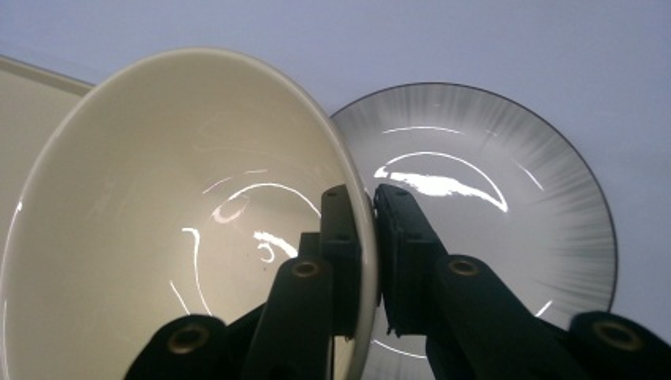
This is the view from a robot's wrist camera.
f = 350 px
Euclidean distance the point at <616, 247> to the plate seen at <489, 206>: 2.7 in
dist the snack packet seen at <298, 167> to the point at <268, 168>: Can't see any snack packet
